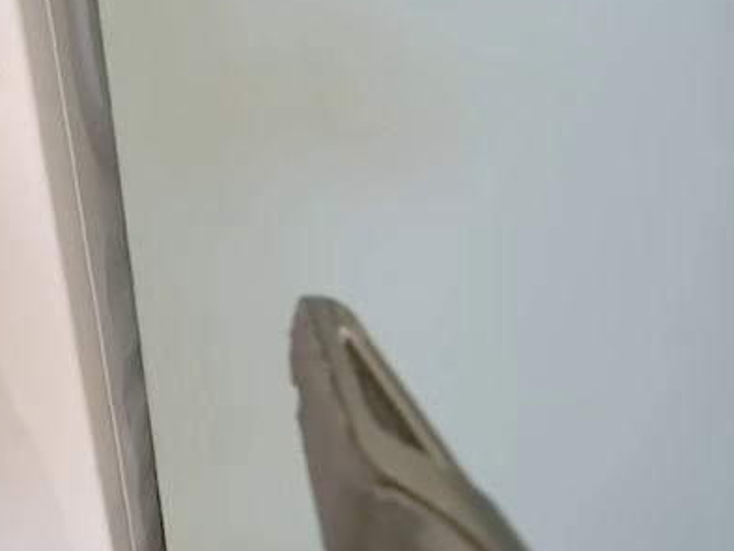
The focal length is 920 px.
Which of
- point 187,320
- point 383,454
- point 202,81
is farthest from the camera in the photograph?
point 187,320

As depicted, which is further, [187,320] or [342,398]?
[187,320]

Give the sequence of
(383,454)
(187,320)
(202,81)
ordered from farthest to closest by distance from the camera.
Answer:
(187,320) > (202,81) > (383,454)

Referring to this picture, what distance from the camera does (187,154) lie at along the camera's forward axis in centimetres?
49.7

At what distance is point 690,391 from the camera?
0.61 metres

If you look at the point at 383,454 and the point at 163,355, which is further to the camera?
the point at 163,355

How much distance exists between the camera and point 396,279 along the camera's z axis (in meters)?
0.55

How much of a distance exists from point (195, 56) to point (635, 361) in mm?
311

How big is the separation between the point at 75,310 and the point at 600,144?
30.5cm

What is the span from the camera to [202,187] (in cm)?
50.7

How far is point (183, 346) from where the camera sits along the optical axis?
55.7 cm

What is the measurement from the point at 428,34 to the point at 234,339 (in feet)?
0.69

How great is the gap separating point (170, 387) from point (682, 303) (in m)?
0.29

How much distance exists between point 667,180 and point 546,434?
0.17 metres

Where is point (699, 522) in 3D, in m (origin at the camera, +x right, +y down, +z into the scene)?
(0.198, 0.151, 0.660)

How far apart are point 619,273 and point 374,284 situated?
13.2 cm

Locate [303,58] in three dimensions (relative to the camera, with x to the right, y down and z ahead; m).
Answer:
(-0.031, -0.112, 0.479)

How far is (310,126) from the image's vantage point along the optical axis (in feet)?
1.63

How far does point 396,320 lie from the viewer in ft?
1.85

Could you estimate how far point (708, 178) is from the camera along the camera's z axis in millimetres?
542

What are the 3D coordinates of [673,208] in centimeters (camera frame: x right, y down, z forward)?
(15.8, -3.7, 54.7)

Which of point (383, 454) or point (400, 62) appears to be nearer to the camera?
point (383, 454)

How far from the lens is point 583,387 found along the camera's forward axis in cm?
60.0
